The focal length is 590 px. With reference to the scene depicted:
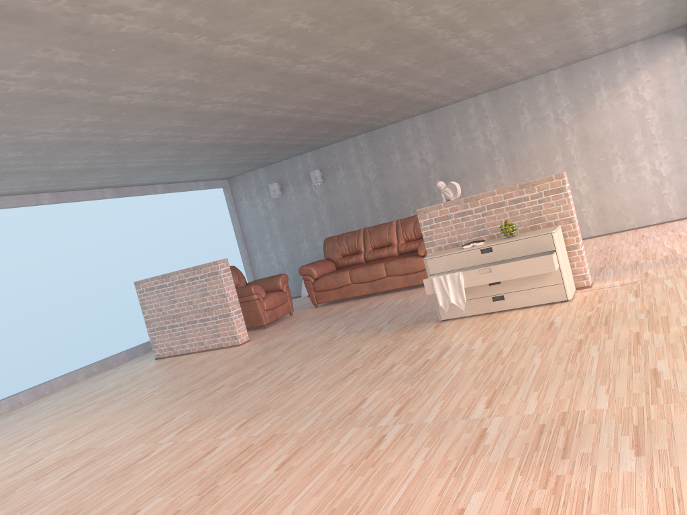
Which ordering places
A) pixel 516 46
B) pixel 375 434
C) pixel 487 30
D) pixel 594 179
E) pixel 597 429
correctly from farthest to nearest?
pixel 594 179
pixel 516 46
pixel 487 30
pixel 375 434
pixel 597 429

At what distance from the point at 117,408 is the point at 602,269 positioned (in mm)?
4872

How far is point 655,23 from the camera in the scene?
7.02m

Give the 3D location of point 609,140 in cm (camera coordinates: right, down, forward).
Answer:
(372, -164, 833)

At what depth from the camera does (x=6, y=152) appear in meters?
5.30

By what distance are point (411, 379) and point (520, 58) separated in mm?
4726

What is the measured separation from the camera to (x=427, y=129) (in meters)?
9.43

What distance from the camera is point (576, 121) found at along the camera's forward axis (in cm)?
847

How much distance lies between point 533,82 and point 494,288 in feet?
15.3

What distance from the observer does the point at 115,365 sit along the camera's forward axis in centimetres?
820

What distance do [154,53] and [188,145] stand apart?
3332 mm

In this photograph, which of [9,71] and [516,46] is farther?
[516,46]

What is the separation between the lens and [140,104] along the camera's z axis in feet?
16.1

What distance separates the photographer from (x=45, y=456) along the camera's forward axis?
4352 millimetres

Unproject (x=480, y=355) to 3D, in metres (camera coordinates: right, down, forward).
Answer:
(0.94, 0.67, 4.06)

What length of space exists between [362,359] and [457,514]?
8.98 ft

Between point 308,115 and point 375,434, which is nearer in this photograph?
point 375,434

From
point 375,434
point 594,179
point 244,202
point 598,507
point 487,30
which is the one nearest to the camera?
point 598,507

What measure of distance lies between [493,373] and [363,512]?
5.10ft

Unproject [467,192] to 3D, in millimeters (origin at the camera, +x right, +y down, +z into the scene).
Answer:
(1938, -1024, 9316)

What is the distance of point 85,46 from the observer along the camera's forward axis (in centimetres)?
345

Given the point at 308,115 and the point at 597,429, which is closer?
the point at 597,429

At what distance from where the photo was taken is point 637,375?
117 inches
